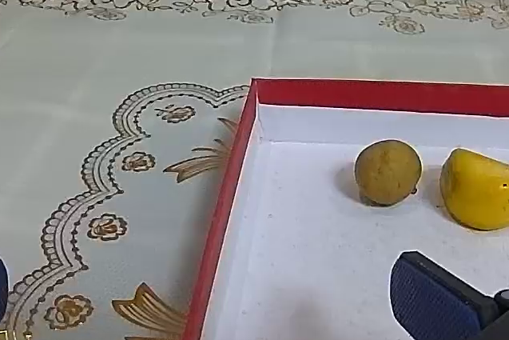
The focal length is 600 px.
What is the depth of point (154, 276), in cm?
23.1
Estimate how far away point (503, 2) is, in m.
0.510
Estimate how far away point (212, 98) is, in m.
0.362
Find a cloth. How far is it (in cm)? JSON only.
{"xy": [56, 129], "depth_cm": 33.6}
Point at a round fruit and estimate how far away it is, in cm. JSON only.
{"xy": [389, 169], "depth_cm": 24.6}
